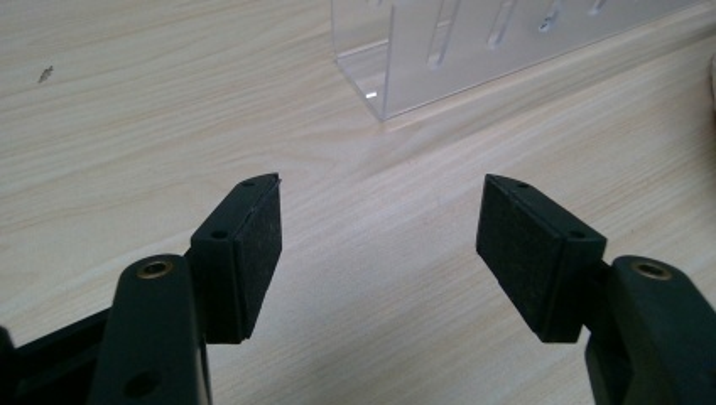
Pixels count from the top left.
Could you figure out which of the spot at pixel (200, 152) and the spot at pixel (274, 210) is farther away? Reply in plain English.
=> Of the spot at pixel (200, 152) and the spot at pixel (274, 210), the camera is farther from the spot at pixel (200, 152).
Say how far the spot at pixel (267, 218) is from the spot at pixel (108, 166). Answer in centimetres. Roughly is fine. Reply in plain English.
=> The distance separating the spot at pixel (267, 218) and the spot at pixel (108, 166) is roughly 14 centimetres.
Determine the additional camera distance of the spot at pixel (108, 166) over the spot at pixel (517, 333). Answer in centimetres. Roughly is fine. Reply in plain English.
=> How much farther the spot at pixel (108, 166) is than the spot at pixel (517, 333) from the camera: 4 centimetres.
What's the spatial distance between the spot at pixel (274, 210) and the spot at pixel (162, 292) (centimetres)? Roughly is fine. Reply in plain English.
=> Taking depth into account, the spot at pixel (274, 210) and the spot at pixel (162, 292) are 4 centimetres apart.
